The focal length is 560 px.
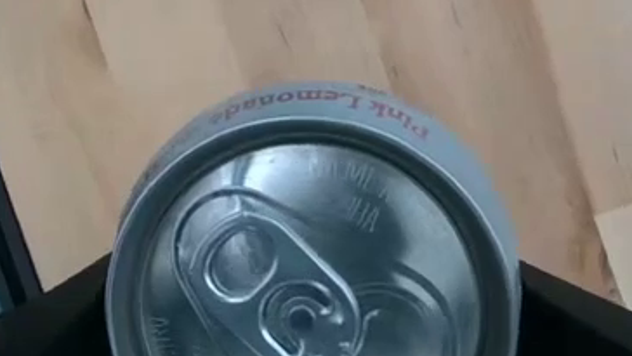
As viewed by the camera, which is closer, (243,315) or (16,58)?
(243,315)

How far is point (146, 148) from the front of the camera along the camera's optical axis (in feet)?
0.646

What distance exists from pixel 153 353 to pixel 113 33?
146mm

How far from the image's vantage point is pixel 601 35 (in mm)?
180

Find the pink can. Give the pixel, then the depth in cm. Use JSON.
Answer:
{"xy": [315, 299], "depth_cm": 7.9}

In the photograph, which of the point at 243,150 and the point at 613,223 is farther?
the point at 613,223

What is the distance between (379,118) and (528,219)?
0.123 metres

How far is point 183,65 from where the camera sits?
0.193m

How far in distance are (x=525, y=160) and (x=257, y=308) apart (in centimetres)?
13.1

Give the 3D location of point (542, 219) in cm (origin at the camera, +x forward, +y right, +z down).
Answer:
(18.6, 7.0, 1.3)

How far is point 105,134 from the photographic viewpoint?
198 millimetres

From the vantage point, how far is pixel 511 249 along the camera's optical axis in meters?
0.083

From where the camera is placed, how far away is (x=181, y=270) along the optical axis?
0.260 ft

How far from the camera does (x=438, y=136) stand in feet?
0.274

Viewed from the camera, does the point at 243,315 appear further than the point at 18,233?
No

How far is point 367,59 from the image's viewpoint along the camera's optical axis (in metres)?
0.187

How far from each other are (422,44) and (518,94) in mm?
33

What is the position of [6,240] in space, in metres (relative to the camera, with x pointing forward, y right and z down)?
(0.203, -0.117, 0.024)
